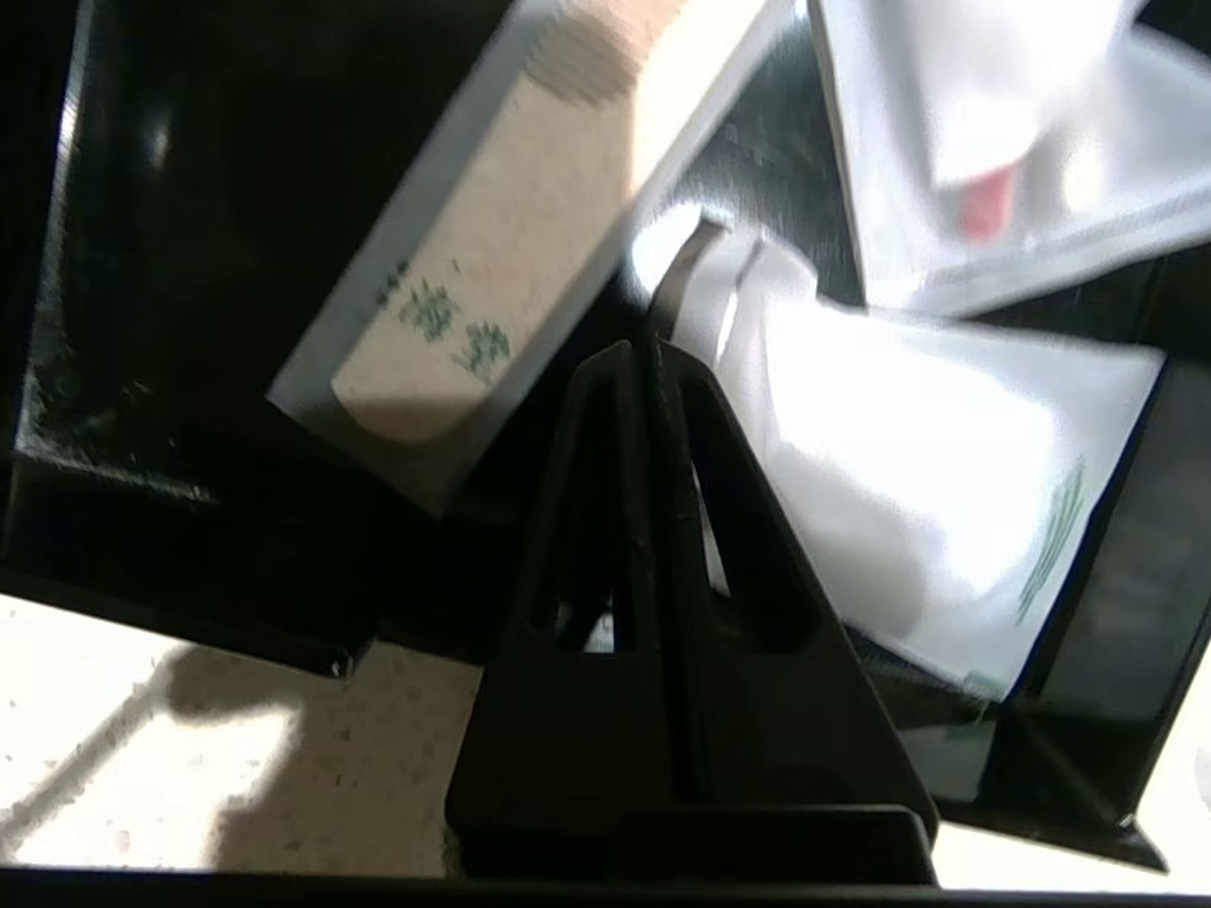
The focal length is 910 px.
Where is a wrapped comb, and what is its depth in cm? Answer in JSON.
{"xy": [524, 214], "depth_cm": 15.3}
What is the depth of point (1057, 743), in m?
0.154
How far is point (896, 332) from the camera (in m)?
0.151
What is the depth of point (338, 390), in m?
0.160
